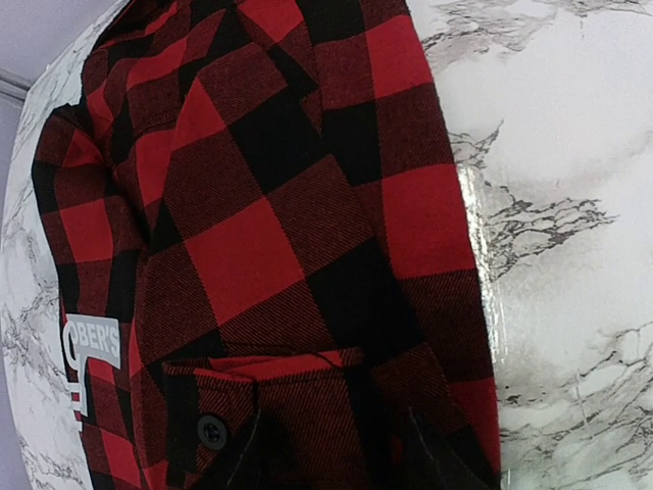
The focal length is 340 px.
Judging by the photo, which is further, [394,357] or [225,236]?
[225,236]

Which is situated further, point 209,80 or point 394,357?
point 209,80

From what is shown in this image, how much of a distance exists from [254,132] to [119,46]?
6.82 inches

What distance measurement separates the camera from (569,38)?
0.109m

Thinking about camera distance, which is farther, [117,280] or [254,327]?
[117,280]

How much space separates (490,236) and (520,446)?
8.2 centimetres

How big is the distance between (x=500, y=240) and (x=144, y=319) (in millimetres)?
141

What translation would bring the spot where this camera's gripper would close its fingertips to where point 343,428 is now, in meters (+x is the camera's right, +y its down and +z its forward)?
(0.002, 0.000, 0.002)

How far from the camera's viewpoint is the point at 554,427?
99 millimetres

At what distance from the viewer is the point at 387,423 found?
0.344 ft

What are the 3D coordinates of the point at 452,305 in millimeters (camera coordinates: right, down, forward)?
(39, 18, 107)

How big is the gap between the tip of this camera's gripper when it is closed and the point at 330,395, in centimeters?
1.1

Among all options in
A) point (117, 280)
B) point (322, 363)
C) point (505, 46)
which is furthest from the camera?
point (117, 280)

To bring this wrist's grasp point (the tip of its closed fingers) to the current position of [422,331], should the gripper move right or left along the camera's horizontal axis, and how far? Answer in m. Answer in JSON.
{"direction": "right", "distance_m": 0.028}

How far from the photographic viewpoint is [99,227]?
169 millimetres

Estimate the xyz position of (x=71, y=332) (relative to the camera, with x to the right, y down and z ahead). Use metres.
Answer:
(-0.177, 0.054, 0.183)

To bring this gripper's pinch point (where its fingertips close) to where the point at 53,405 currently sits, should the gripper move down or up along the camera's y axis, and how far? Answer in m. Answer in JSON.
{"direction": "down", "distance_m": 0.082}

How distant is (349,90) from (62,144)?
0.188 m

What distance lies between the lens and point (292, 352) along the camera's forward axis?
0.378ft

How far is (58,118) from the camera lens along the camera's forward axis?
0.171m

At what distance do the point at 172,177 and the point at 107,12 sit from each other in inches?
12.53

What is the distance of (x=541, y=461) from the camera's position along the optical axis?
0.099m

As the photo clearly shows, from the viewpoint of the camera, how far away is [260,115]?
13.8 centimetres

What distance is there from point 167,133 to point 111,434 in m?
0.183

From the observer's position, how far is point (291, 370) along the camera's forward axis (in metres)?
0.100

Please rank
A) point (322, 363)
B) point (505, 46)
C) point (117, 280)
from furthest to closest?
point (117, 280)
point (505, 46)
point (322, 363)

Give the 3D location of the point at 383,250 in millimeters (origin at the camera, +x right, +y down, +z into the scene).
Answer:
(17, 0, 117)
